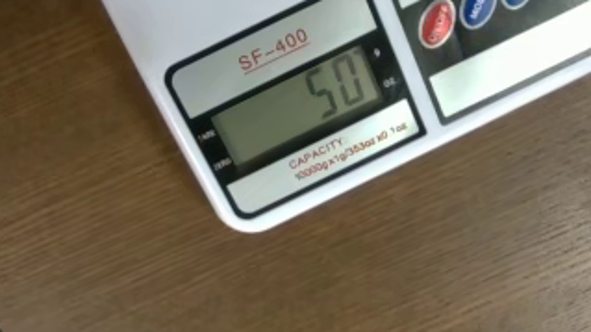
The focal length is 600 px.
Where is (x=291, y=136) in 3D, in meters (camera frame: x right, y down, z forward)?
(-0.001, -0.009, 0.192)

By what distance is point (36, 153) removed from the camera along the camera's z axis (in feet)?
0.671

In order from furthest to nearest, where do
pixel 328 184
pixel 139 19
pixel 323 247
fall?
pixel 323 247, pixel 328 184, pixel 139 19

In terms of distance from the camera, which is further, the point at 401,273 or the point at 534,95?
the point at 401,273

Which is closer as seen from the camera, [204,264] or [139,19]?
[139,19]

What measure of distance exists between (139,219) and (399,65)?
103 millimetres

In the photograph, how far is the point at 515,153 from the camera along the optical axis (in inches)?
8.54

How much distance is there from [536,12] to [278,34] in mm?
83

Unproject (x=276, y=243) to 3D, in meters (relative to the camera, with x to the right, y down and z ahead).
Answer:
(-0.007, 0.028, 0.216)

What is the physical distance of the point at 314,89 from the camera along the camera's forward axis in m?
0.188

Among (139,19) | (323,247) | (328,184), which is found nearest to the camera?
(139,19)

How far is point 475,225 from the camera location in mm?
221

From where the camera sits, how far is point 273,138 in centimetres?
19.1

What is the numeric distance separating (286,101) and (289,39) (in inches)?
0.74

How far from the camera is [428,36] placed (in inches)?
7.40

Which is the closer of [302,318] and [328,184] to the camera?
[328,184]

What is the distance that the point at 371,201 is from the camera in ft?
0.710

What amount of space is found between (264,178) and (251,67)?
36 millimetres

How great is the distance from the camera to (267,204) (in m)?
0.197

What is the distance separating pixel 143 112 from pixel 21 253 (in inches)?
2.59

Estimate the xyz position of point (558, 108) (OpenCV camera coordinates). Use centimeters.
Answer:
(9.5, -2.1, 21.5)

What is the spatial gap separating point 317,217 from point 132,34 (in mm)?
89

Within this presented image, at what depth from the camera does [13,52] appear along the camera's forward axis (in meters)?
0.198
